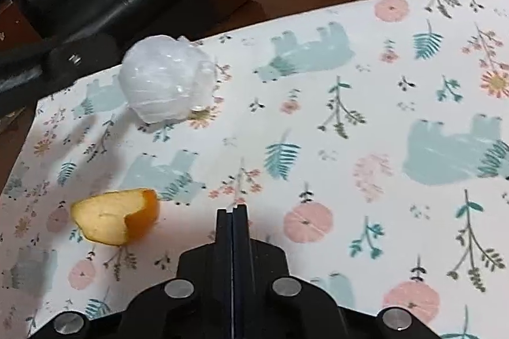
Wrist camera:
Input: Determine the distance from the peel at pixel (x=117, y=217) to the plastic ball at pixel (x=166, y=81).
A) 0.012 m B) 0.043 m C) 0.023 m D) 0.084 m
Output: D)
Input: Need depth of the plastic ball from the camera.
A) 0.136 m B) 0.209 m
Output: B)
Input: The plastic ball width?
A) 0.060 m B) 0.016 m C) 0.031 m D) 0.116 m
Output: A)
